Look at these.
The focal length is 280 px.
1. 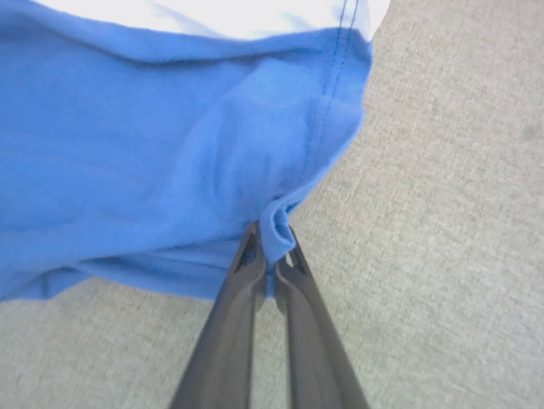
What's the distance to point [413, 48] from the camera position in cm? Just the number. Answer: 15.4
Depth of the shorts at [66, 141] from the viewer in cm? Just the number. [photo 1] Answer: 12.5
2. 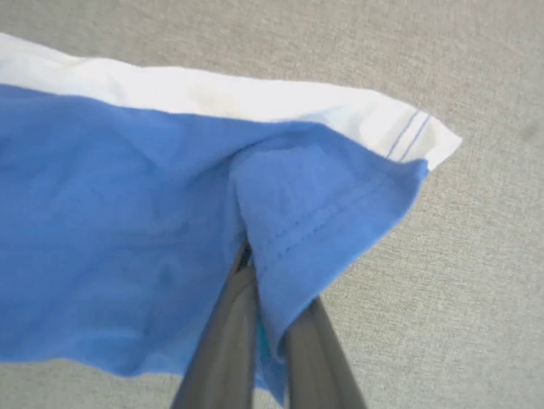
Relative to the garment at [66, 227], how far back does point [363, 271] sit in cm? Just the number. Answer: 2.7
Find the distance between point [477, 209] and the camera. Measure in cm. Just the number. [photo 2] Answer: 17.1
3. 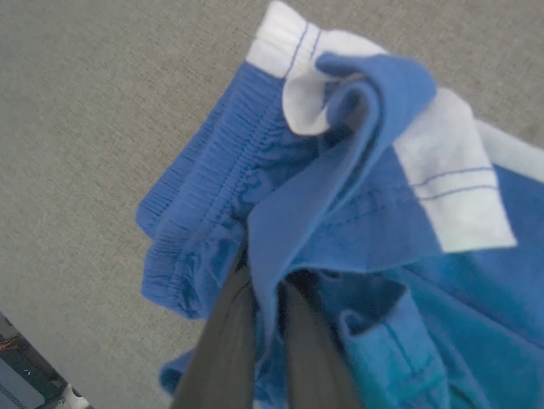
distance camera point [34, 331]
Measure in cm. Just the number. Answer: 15.8
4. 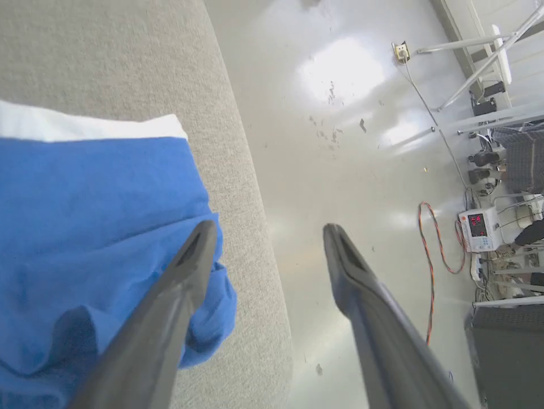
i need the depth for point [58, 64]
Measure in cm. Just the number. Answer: 16.1
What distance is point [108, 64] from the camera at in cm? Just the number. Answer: 18.9
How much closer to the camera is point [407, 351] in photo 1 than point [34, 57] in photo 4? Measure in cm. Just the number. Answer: 2.7
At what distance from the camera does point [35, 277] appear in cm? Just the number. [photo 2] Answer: 13.0
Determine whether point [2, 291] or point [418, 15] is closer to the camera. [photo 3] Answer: point [418, 15]
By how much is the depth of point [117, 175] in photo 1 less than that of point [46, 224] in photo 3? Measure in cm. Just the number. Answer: 3.1
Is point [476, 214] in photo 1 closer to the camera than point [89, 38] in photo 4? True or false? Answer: true
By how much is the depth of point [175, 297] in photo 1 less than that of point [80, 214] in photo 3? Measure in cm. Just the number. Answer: 2.3
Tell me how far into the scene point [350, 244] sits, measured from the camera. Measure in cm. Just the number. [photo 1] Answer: 13.1
